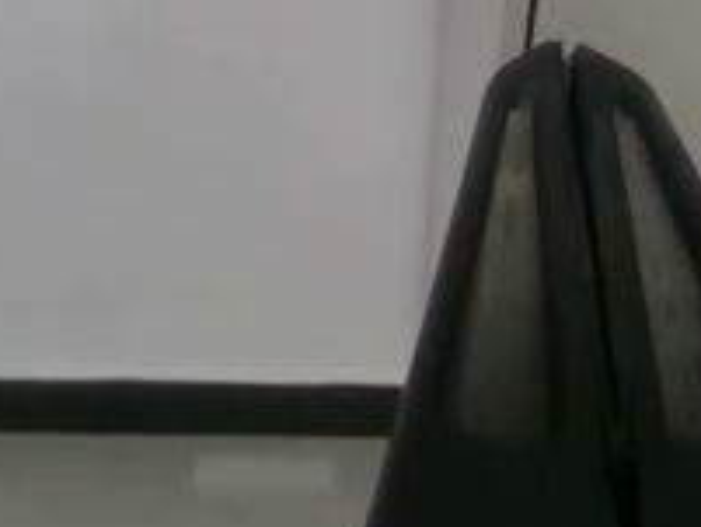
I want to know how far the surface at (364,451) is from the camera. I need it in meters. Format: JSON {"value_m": 0.839}
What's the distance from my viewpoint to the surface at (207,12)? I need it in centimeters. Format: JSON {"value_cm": 59.8}
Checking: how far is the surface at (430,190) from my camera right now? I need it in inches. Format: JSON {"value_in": 25.9}
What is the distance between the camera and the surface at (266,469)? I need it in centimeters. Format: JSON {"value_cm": 83.4}
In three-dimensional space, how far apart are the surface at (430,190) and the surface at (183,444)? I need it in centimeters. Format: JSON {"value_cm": 29.8}
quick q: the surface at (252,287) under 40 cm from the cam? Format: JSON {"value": false}
